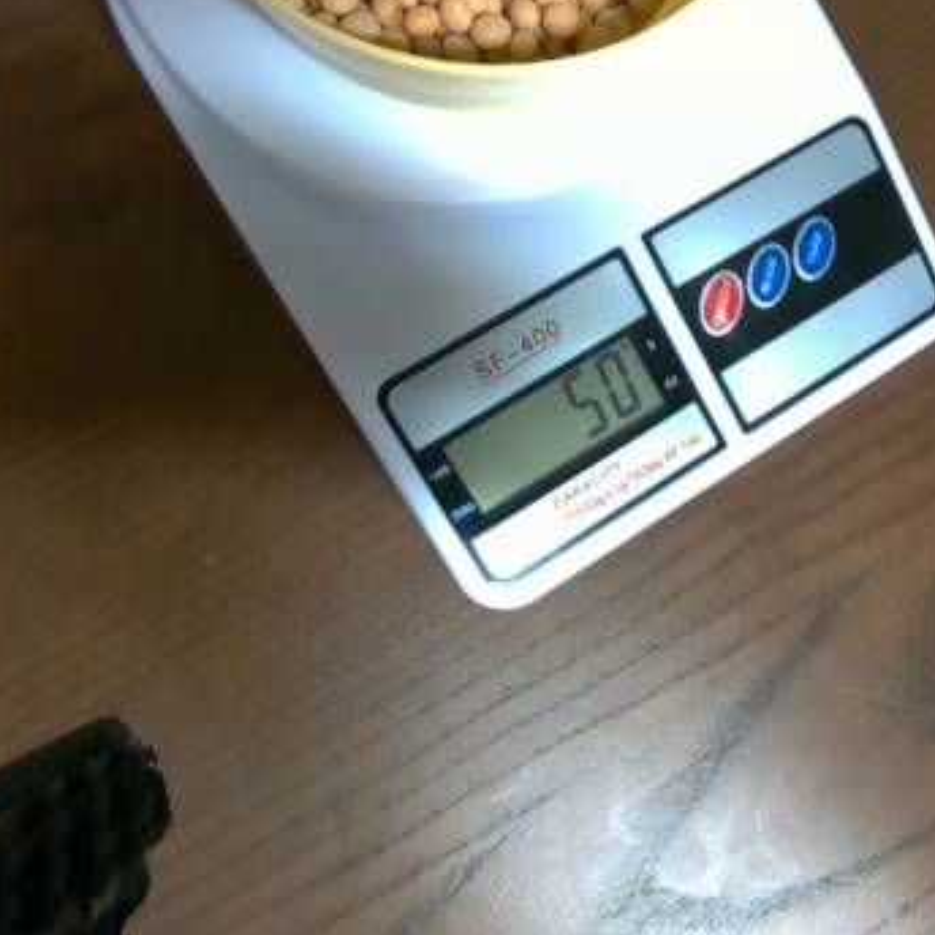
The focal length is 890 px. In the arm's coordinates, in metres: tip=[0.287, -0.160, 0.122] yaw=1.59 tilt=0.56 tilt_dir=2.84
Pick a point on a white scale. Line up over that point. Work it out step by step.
White scale: pixel (610, 278)
Spot straight below the gripper: (478, 642)
Gap right in the image ~ 0.027 m
Gap up in the image ~ 0.088 m
Image right, in the arm's axes = (cos(yaw), sin(yaw)) = (cos(1.59), sin(1.59)) = (-0.019, 1.000)
Image up, in the arm's axes = (-sin(yaw), cos(yaw)) = (-1.000, -0.019)
Move = gap right * image right + gap up * image up = 0.027 * (-0.019, 1.000) + 0.088 * (-1.000, -0.019) = (-0.089, 0.025) m
New position = tip + move = (0.287, -0.160) + (-0.089, 0.025) = (0.198, -0.135) m
Length of the move = sqrt((-0.089)**2 + 0.025**2) = 0.092 m
Lined up to begin with (within 0.02 m)? 0.092 >= 0.02, so no
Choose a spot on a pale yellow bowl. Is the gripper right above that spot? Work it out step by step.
Pale yellow bowl: pixel (428, 80)
Spot straight below the gripper: (478, 642)
Gap right in the image ~ -0.017 m
Gap up in the image ~ 0.107 m
Image right, in the arm's axes = (cos(yaw), sin(yaw)) = (cos(1.59), sin(1.59)) = (-0.019, 1.000)
Image up, in the arm's axes = (-sin(yaw), cos(yaw)) = (-1.000, -0.019)
Move = gap right * image right + gap up * image up = -0.017 * (-0.019, 1.000) + 0.107 * (-1.000, -0.019) = (-0.107, -0.019) m
New position = tip + move = (0.287, -0.160) + (-0.107, -0.019) = (0.180, -0.179) m
Length of the move = sqrt((-0.107)**2 + (-0.019)**2) = 0.109 m
Lined up (within 0.02 m)? 0.109 >= 0.02, so no
